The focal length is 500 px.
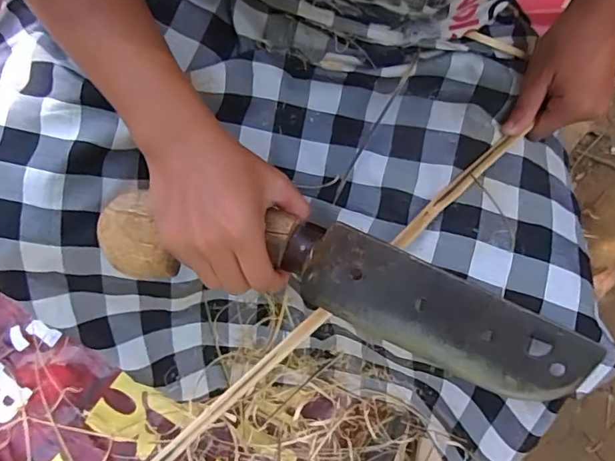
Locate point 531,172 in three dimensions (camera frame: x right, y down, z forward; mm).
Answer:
(190, -49, 420)

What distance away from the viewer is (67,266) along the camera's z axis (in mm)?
422

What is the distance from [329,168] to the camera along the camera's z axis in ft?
1.511

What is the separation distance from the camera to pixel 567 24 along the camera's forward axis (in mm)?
401

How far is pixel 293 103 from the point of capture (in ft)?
1.562

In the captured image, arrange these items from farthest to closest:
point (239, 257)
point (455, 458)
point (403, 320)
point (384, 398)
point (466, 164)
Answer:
point (384, 398), point (455, 458), point (466, 164), point (403, 320), point (239, 257)

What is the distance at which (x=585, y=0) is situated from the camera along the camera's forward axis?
0.392 meters

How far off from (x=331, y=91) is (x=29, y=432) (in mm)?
483

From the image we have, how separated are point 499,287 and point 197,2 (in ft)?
1.150

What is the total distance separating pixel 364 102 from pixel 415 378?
0.278 m

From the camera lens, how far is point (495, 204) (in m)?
0.404

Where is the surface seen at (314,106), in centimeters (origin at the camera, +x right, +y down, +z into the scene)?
(0.7, -11.8, 47.7)

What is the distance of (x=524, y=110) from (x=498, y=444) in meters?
0.289

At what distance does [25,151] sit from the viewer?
1.309ft

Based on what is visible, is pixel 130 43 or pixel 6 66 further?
pixel 6 66

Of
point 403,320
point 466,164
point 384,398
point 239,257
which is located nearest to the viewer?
point 239,257

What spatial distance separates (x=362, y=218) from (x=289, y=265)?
92 millimetres

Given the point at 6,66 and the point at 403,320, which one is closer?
the point at 403,320

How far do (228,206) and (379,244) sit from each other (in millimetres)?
111

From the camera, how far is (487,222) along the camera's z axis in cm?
39.4

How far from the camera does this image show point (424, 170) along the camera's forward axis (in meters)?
0.427

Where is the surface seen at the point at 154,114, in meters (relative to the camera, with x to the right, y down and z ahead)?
(-0.105, -0.080, 0.348)

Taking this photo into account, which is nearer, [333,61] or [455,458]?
[333,61]
